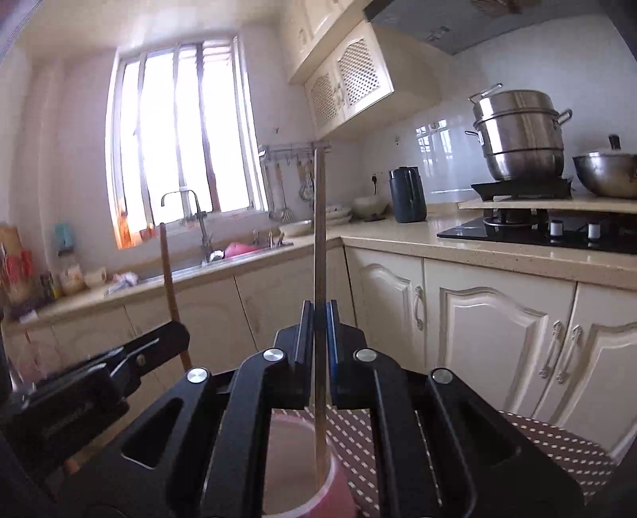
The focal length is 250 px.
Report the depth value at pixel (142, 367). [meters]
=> 0.077 meters
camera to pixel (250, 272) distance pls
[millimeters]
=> 829 millimeters
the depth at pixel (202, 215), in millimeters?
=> 1137 millimeters
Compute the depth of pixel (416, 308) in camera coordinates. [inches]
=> 26.7 inches
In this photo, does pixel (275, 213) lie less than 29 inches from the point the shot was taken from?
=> No
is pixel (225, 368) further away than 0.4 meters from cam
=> Yes
